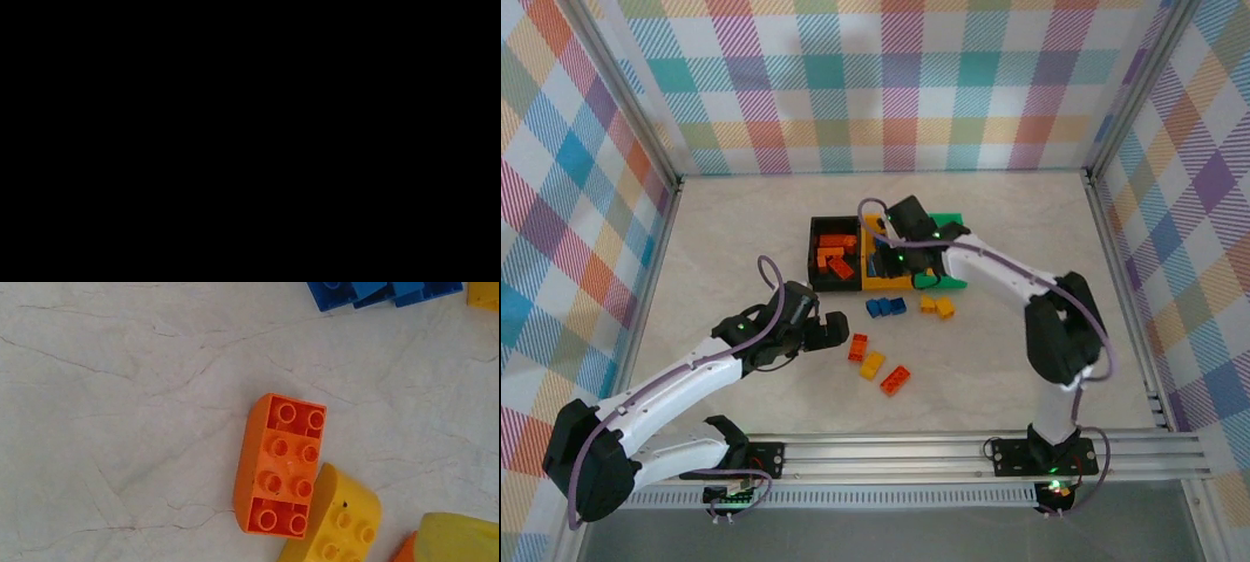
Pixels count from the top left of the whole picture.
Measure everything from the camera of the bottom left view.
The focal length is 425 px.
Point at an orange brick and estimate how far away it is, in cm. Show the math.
Pixel: (281, 464)
Edges: (240, 459), (317, 474)
Apparent size = √((317 - 240)² + (474 - 459)²) = 78 px
True size ≈ 3.7 cm
Depth = focal length · true size / apparent size = 425 · 3.7 / 78 = 20.2 cm
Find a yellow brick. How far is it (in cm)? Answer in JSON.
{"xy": [330, 531], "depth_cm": 20.0}
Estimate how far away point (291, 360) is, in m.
0.220
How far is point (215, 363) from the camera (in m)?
0.206
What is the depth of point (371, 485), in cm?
23.3
